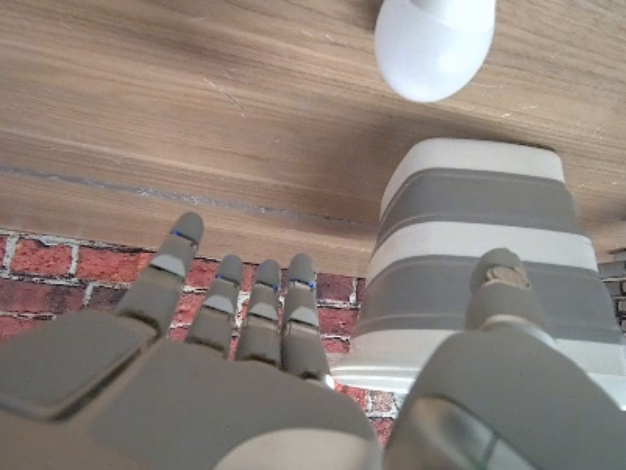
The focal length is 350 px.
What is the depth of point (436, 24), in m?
0.160
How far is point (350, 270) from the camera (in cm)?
71.8
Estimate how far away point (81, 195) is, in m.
0.476
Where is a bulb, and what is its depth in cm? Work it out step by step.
Position in the image: (434, 39)
Endpoints: (375, 43), (490, 43)
Span in pixels = 490 - 375 = 115 px
True span: about 5.6 cm
Depth = focal length * true span / span in pixels = 350 * 5.6 / 115 = 17.0 cm
